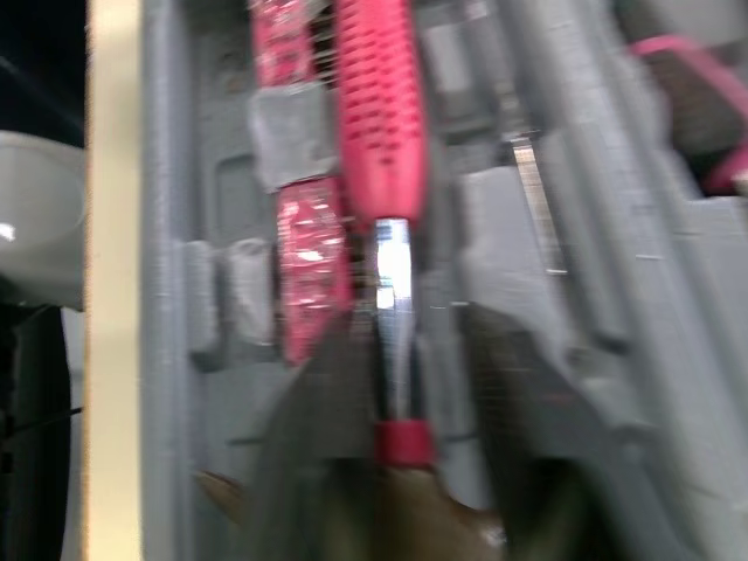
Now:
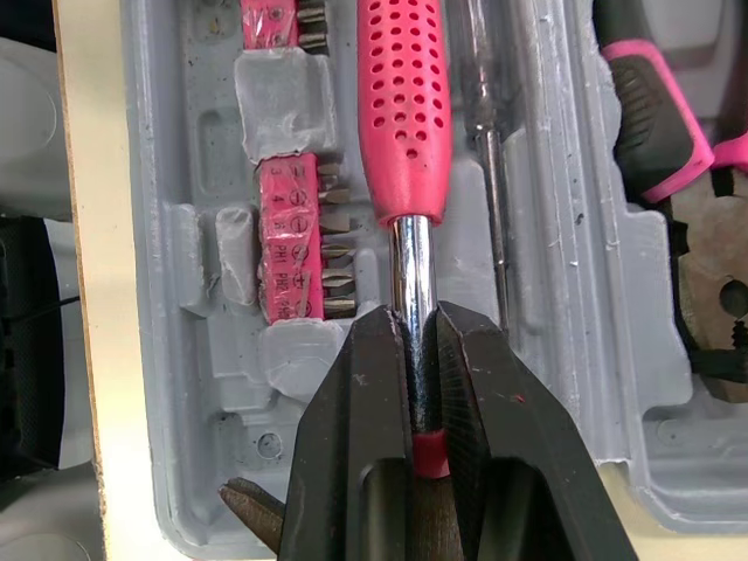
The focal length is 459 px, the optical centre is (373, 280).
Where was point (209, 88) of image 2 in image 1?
[226, 135]
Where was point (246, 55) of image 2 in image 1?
[262, 93]
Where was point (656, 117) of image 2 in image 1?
[706, 102]
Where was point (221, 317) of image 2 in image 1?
[237, 368]
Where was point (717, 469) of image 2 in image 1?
out of view
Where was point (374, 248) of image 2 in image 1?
hidden
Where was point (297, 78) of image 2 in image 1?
[314, 109]
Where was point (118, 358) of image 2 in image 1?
[114, 431]
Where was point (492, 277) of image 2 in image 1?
[550, 287]
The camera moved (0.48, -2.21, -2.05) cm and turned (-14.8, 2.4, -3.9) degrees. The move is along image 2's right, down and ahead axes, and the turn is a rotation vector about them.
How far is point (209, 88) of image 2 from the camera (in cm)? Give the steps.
In image 1: (226, 135)
Lens distortion: small
Without the rotation = (226, 135) rotated by (14.8, -2.4, 3.9) degrees = (199, -27)
Shift in y = -27 - 88 = -115 px
Pixels from centre = -27 - 280 = -307 px
Depth = (focal length * move down - pixels from centre * move ahead) / shift = (459 * (-2.21) - (-307) * (-2.05)) / (-115) = (-1014.39 - 629.35) / (-115) = -1643.74 / (-115) = 14.3 cm
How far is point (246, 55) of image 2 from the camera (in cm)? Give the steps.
In image 1: (262, 93)
Lens distortion: small
Without the rotation = (262, 93) rotated by (14.8, -2.4, 3.9) degrees = (241, -79)
Shift in y = -79 - 55 = -134 px
Pixels from centre = -79 - 280 = -359 px
Depth = (focal length * move down - pixels from centre * move ahead) / shift = (459 * (-2.21) - (-359) * (-2.05)) / (-134) = (-1014.39 - 735.95) / (-134) = -1750.34 / (-134) = 13.1 cm
